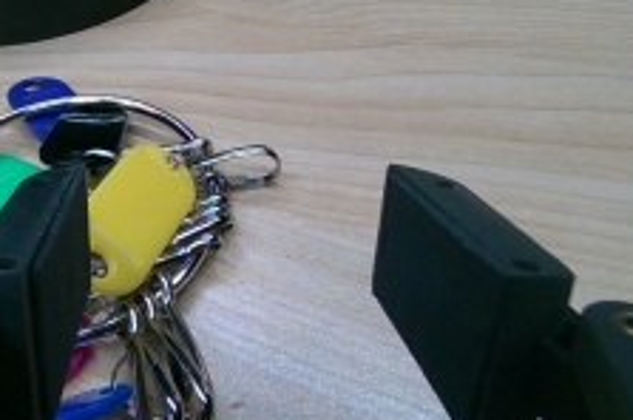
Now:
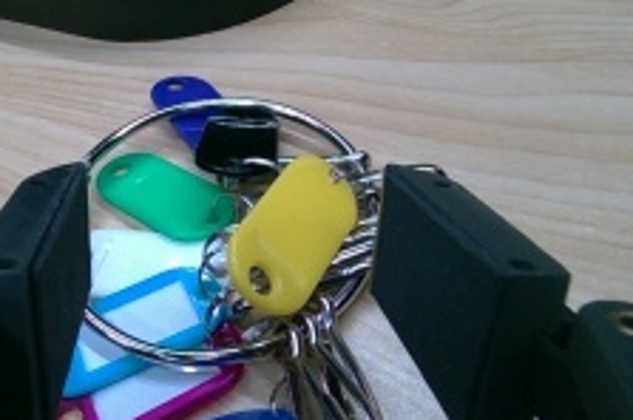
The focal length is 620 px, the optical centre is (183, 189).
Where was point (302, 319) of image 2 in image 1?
[141, 298]
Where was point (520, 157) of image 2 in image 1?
[347, 135]
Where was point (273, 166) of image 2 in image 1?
[114, 156]
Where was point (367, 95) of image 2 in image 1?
[214, 86]
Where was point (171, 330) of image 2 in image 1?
hidden
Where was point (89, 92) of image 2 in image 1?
out of view
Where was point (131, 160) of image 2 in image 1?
out of view
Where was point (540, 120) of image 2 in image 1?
[365, 100]
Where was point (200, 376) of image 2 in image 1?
hidden
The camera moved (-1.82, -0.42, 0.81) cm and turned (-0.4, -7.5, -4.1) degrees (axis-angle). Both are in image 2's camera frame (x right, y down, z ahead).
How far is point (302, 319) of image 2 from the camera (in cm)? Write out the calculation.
Same point in image 1: (141, 298)
Lens distortion: small
With the camera's turn undone = (141, 298) rotated by (0.4, 7.5, 4.1) degrees = (215, 293)
Parallax in x = 215 - 302 = -87 px
Pixels from centre = 215 - 183 = 32 px
Depth = (focal length * move right - pixels from centre * move ahead) / parallax = (620 * (-1.82) - 32 * 0.81) / (-87) = (-1128.4 - 25.92) / (-87) = -1154.32 / (-87) = 13.3 cm
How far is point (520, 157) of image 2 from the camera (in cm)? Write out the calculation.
Same point in image 1: (347, 135)
Lens distortion: small
With the camera's turn undone = (347, 135) rotated by (0.4, 7.5, 4.1) degrees = (441, 143)
Parallax in x = 441 - 520 = -79 px
Pixels from centre = 441 - 183 = 258 px
Depth = (focal length * move right - pixels from centre * move ahead) / parallax = (620 * (-1.82) - 258 * 0.81) / (-79) = (-1128.4 - 208.98) / (-79) = -1337.38 / (-79) = 16.9 cm
